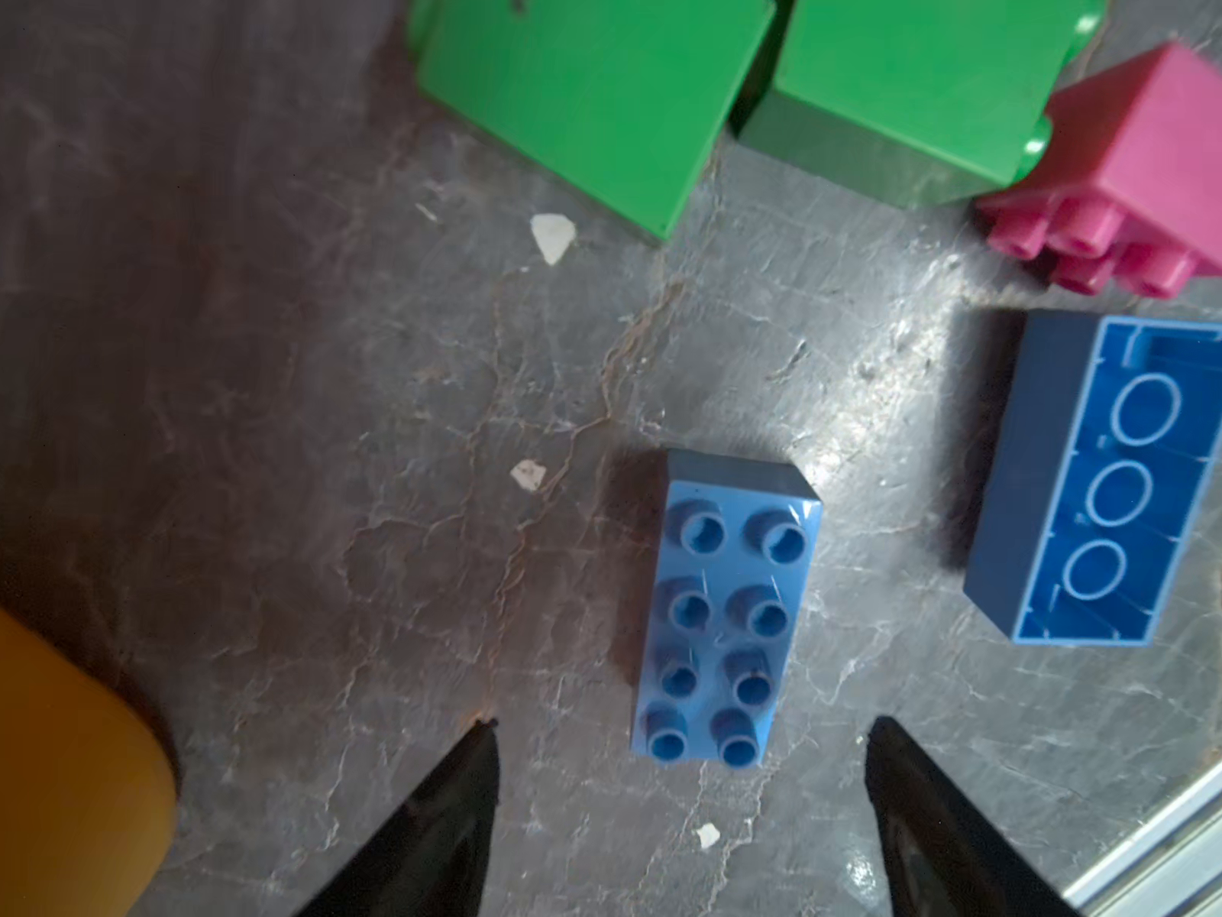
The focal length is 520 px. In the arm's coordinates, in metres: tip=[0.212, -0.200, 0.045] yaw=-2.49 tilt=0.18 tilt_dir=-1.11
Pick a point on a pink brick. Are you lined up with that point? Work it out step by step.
Pink brick: pixel (1170, 176)
Going straight down, the gripper lands at: (676, 686)
Error right in the picture ≈ 0.076 m
Error up in the picture ≈ 0.090 m
Picture right, in the arm's axes = (cos(yaw), sin(yaw)) = (cos(-2.49), sin(-2.49)) = (-0.795, -0.606)
Picture up, in the arm's axes = (-sin(yaw), cos(yaw)) = (0.606, -0.795)
Move = error right * picture right + error up * picture up = 0.076 * (-0.795, -0.606) + 0.090 * (0.606, -0.795) = (-0.006, -0.118) m
Goal = tip + move = (0.212, -0.200) + (-0.006, -0.118) = (0.206, -0.318) m
Distance to move = sqrt((-0.006)^2 + (-0.118)^2) = 0.118 m
Lined up (within 0.02 m)? 0.118 >= 0.02, so no
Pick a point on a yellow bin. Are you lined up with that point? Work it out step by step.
Yellow bin: pixel (95, 848)
Going straight down, the gripper lands at: (676, 686)
Error right in the picture ≈ -0.123 m
Error up in the picture ≈ -0.029 m
Picture right, in the arm's axes = (cos(yaw), sin(yaw)) = (cos(-2.49), sin(-2.49)) = (-0.795, -0.606)
Picture up, in the arm's axes = (-sin(yaw), cos(yaw)) = (0.606, -0.795)
Move = error right * picture right + error up * picture up = -0.123 * (-0.795, -0.606) + (-0.029) * (0.606, -0.795) = (0.080, 0.098) m
Goal = tip + move = (0.212, -0.200) + (0.080, 0.098) = (0.292, -0.102) m
Distance to move = sqrt(0.080^2 + 0.098^2) = 0.127 m
Lined up (within 0.02 m)? 0.127 >= 0.02, so no
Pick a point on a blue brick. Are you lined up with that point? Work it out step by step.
Blue brick: pixel (1124, 396)
Going straight down, the gripper lands at: (676, 686)
Error right in the picture ≈ 0.086 m
Error up in the picture ≈ 0.057 m
Picture right, in the arm's axes = (cos(yaw), sin(yaw)) = (cos(-2.49), sin(-2.49)) = (-0.795, -0.606)
Picture up, in the arm's axes = (-sin(yaw), cos(yaw)) = (0.606, -0.795)
Move = error right * picture right + error up * picture up = 0.086 * (-0.795, -0.606) + 0.057 * (0.606, -0.795) = (-0.034, -0.097) m
Goal = tip + move = (0.212, -0.200) + (-0.034, -0.097) = (0.178, -0.297) m
Distance to move = sqrt((-0.034)^2 + (-0.097)^2) = 0.103 m
Lined up (within 0.02 m)? 0.103 >= 0.02, so no
